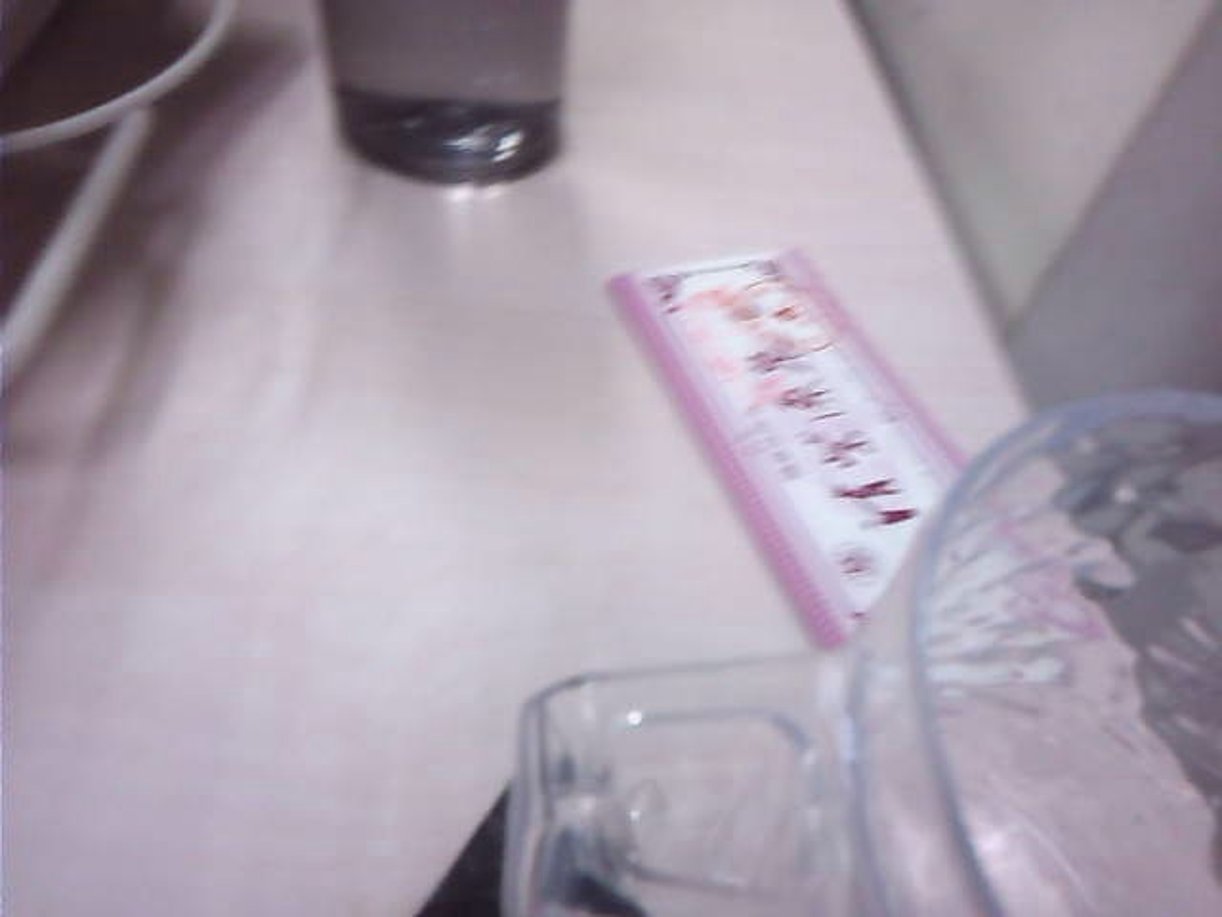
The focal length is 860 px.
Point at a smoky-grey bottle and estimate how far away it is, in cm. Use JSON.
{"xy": [443, 86], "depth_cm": 24.3}
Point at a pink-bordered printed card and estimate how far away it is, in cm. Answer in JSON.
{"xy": [802, 430], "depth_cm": 21.0}
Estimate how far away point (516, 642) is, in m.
0.165
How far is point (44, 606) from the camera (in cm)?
15.7
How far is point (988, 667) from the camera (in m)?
0.177
